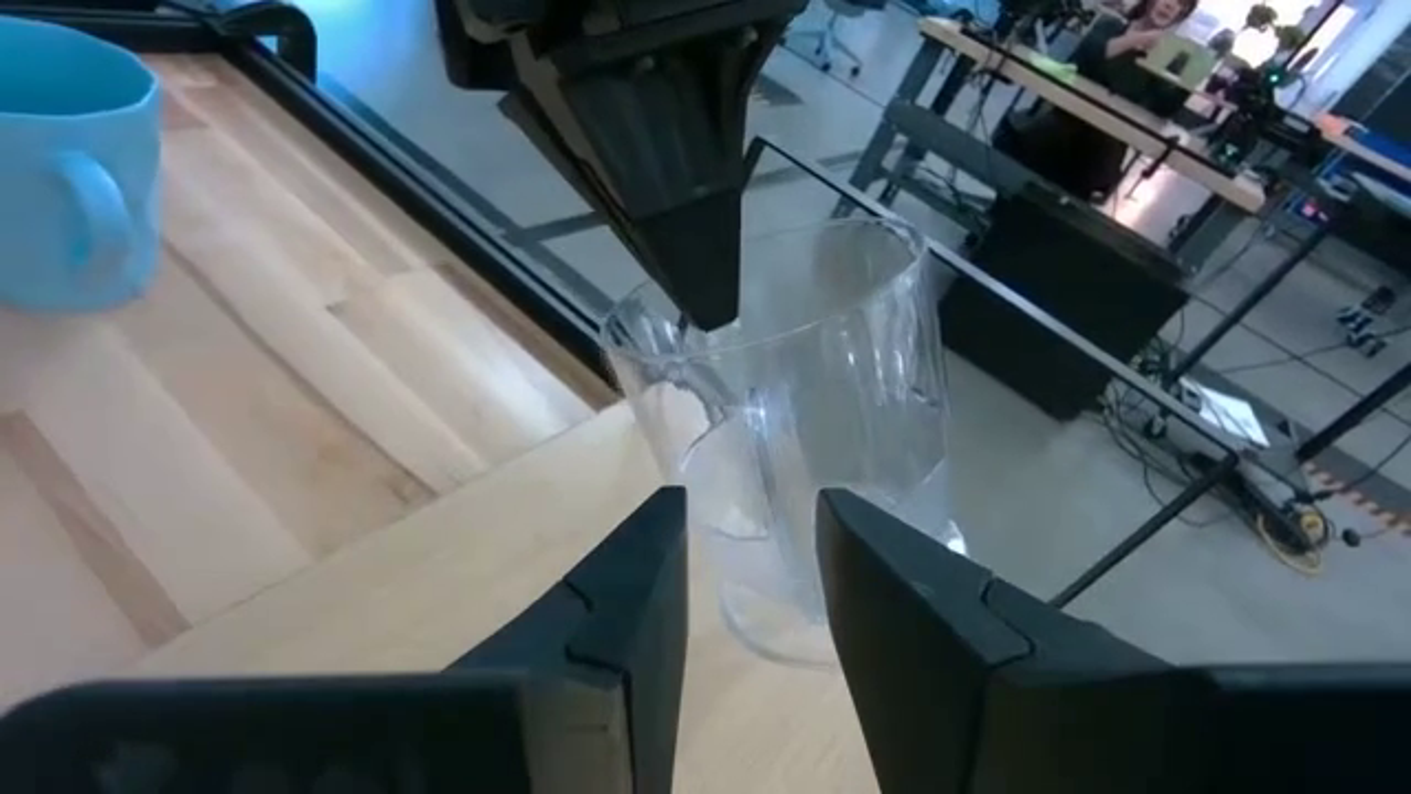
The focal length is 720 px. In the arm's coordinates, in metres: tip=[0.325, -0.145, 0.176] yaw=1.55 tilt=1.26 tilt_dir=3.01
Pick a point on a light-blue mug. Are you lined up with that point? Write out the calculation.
Light-blue mug: pixel (76, 274)
Going straight down, the gripper lands: below the image
Gap right in the image ≈ -0.240 m
Gap up in the image ≈ 0.197 m
Image right, in the arm's axes = (cos(yaw), sin(yaw)) = (cos(1.55), sin(1.55)) = (0.021, 1.000)
Image up, in the arm's axes = (-sin(yaw), cos(yaw)) = (-1.000, 0.021)
Move = gap right × image right + gap up × image up = -0.240 × (0.021, 1.000) + 0.197 × (-1.000, 0.021) = (-0.202, -0.236) m
New position = tip + move = (0.325, -0.145) + (-0.202, -0.236) = (0.123, -0.381) m
Length of the move = √((-0.202)² + (-0.236)²) = 0.311 m
Lined up (within 0.02 m)? 0.311 ≥ 0.02, so no
